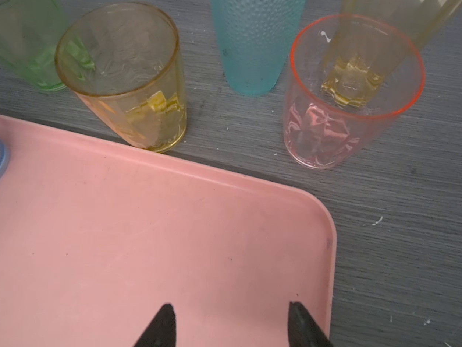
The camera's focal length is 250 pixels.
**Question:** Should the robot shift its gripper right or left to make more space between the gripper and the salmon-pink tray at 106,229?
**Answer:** right

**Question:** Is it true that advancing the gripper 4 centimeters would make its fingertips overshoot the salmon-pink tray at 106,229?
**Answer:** no

